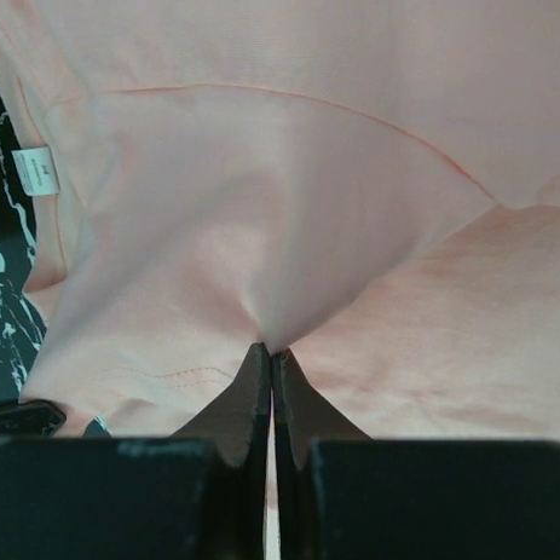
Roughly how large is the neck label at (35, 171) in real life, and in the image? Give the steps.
Actual span ≈ 2.5 cm
Edges: (30, 149), (42, 194)
Span in the image = √((42 - 30)² + (194 - 149)²) = 47 px
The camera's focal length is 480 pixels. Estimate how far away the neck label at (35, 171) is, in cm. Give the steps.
Depth = focal length · actual span / span in the image = 480 · 2.5 / 47 = 25.5 cm
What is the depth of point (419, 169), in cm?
15.7
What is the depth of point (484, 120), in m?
0.143
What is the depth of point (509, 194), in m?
0.149
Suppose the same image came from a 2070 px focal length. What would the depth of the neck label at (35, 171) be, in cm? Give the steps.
Depth = focal length · actual span / span in the image = 2070 · 2.5 / 47 = 110.1 cm
